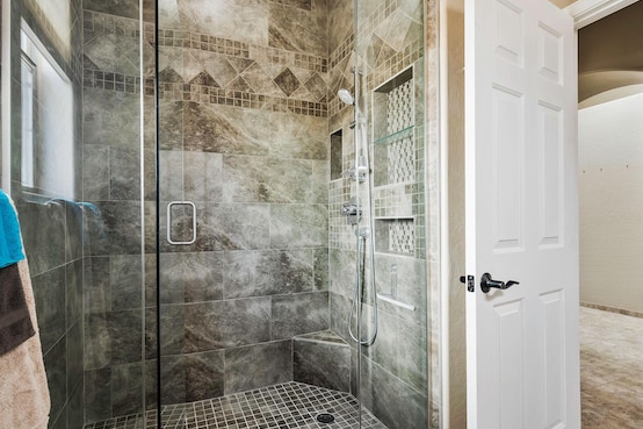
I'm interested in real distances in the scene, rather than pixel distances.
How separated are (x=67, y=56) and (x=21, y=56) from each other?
0.21 metres

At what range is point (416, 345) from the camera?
1600mm

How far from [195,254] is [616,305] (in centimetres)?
513

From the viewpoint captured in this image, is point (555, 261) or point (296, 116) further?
point (296, 116)

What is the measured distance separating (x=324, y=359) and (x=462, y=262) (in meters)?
1.30

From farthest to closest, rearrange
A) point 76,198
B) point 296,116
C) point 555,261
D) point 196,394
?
point 296,116 → point 196,394 → point 555,261 → point 76,198

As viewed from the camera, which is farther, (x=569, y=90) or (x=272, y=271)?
(x=272, y=271)

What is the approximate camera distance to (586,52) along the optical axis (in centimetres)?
270

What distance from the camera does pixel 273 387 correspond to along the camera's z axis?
7.55ft

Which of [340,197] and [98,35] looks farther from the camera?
[340,197]

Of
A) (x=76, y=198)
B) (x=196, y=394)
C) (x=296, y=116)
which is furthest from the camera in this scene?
(x=296, y=116)

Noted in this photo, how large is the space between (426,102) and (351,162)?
75 cm

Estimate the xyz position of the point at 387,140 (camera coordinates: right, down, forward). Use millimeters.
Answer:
(348, -398, 1744)

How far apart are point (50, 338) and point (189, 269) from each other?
118 centimetres

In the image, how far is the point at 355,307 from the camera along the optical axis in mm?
2150

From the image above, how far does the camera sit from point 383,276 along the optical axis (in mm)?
1730

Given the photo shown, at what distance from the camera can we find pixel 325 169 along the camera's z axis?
105 inches

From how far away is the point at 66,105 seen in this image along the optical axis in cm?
117

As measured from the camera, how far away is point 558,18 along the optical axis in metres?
1.53

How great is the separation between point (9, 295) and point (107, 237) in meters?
0.63

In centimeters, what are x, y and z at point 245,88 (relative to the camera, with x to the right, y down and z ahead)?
(-58, -94, 240)

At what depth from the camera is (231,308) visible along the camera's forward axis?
230 centimetres

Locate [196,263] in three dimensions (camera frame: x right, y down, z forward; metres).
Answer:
(-0.89, 0.35, 2.21)
